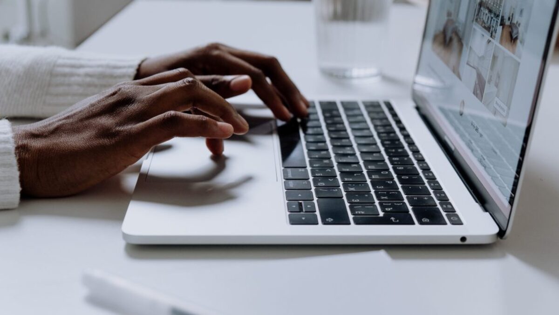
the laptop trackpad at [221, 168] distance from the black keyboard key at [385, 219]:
11.9 centimetres
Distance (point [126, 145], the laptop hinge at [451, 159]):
20.9 centimetres
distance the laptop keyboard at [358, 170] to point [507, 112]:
10.2 centimetres
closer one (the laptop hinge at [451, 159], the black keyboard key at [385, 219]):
The black keyboard key
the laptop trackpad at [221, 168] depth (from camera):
57.6 centimetres
